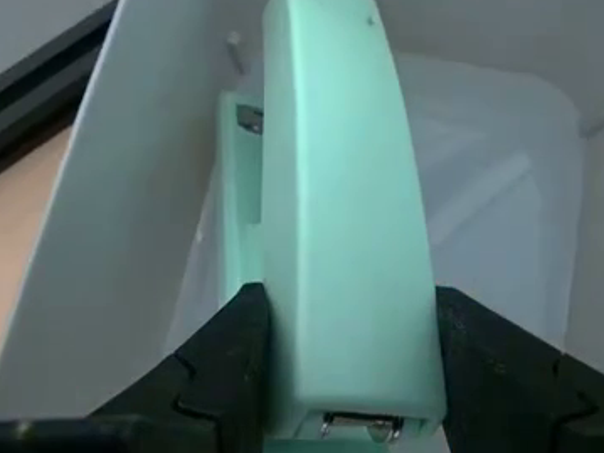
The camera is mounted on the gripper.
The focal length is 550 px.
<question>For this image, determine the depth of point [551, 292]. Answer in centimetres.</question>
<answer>about 17.5 centimetres</answer>
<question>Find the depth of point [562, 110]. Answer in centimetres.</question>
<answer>about 18.8 centimetres</answer>
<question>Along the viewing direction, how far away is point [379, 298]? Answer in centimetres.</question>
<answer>about 9.2 centimetres</answer>
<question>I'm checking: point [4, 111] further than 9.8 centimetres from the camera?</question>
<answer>yes</answer>
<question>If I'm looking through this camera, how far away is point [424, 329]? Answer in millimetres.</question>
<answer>about 93 millimetres</answer>
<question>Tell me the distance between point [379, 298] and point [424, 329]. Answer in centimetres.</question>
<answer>about 0.9 centimetres</answer>
